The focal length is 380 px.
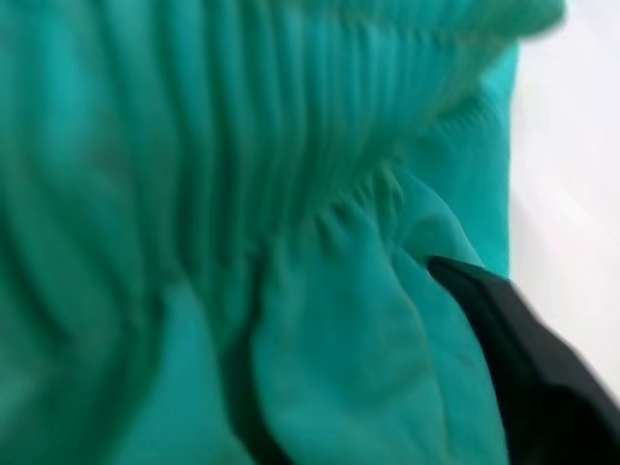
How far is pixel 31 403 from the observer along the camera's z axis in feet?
0.264

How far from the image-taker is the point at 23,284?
0.082 m

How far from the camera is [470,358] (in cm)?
7.0

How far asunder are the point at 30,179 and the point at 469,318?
95 mm

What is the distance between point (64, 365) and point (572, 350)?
10.2 cm

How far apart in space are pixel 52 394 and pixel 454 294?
0.290ft

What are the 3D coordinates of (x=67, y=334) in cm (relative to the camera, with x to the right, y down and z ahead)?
(-5.3, 2.3, 8.4)

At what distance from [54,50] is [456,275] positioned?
101 mm

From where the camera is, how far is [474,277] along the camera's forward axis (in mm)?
76

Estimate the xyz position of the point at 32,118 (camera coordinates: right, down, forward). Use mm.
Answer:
(-59, -25, 81)

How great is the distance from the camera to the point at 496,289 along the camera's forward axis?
73mm

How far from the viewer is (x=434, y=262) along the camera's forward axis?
3.23 inches

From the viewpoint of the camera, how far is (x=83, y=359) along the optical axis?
8.5 cm

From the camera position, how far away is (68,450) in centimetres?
7.9

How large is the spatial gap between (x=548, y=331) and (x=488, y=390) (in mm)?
15

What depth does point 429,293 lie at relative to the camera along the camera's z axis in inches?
3.12

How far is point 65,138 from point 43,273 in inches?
1.18

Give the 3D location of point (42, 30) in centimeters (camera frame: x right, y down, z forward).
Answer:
(-5.9, -4.6, 8.5)
